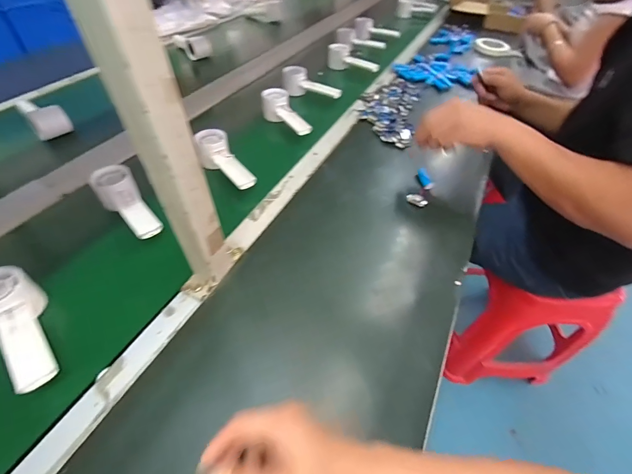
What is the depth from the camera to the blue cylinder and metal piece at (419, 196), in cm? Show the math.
Edges: (426, 170), (410, 204)
Physical size across the line of sight ≈ 7.1 cm
Apparent size = √((426 - 410)² + (204 - 170)²) = 38 px
Focal length ≈ 320 px
Distance from the camera = focal length · physical size / apparent size = 320 · 7.1 / 38 = 59.8 cm
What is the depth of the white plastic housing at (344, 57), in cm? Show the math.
Edges: (327, 62), (379, 65)
Physical size across the line of sight ≈ 15.4 cm
Apparent size = √((379 - 327)² + (65 - 62)²) = 52 px
Distance from the camera = focal length · physical size / apparent size = 320 · 15.4 / 52 = 94.8 cm
